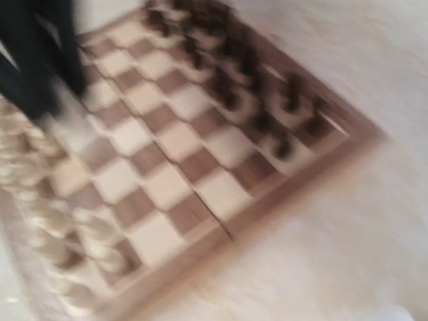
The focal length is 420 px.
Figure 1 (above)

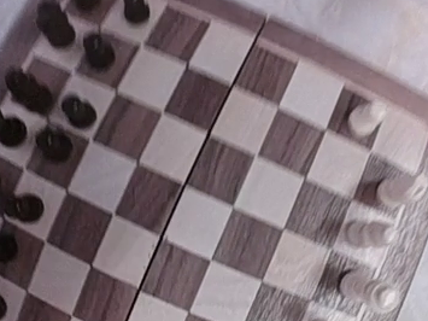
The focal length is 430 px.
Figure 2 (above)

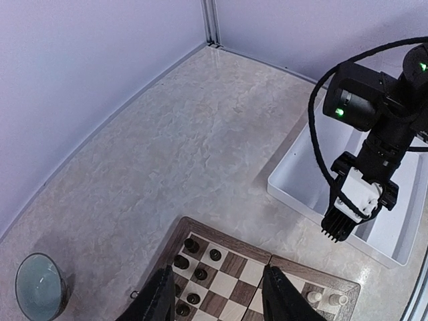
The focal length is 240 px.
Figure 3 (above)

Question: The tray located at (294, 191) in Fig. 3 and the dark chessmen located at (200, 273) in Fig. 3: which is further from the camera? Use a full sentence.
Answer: Out of the tray located at (294, 191) in Fig. 3 and the dark chessmen located at (200, 273) in Fig. 3, the one further from the camera is the tray.

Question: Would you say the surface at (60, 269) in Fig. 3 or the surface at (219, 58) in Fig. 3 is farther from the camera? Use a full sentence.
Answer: Of the surface at (60, 269) in Fig. 3 and the surface at (219, 58) in Fig. 3, the one farther from the camera is the surface at (219, 58) in Fig. 3.

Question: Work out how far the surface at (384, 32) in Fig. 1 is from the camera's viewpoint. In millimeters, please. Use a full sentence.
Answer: The surface at (384, 32) in Fig. 1 sits 405 mm from the camera.

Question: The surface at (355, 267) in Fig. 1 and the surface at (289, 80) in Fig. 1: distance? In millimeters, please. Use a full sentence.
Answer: The actual distance between the surface at (355, 267) in Fig. 1 and the surface at (289, 80) in Fig. 1 is close to 145 mm.

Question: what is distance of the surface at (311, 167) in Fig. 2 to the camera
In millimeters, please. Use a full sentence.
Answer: The distance between the lens and the surface at (311, 167) in Fig. 2 is 233 mm.

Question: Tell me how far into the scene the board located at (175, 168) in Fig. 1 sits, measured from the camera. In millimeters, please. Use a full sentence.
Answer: The camera sees the board located at (175, 168) in Fig. 1 at a depth of 317 mm.

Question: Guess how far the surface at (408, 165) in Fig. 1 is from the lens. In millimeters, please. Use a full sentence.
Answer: The photo places the surface at (408, 165) in Fig. 1 at a depth of 317 mm.

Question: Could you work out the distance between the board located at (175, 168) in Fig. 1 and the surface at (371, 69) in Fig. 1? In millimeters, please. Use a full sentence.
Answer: As the crow flies, the board located at (175, 168) in Fig. 1 to the surface at (371, 69) in Fig. 1 is 213 mm.

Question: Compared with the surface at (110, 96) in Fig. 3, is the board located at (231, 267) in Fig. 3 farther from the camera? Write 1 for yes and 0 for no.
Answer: 0

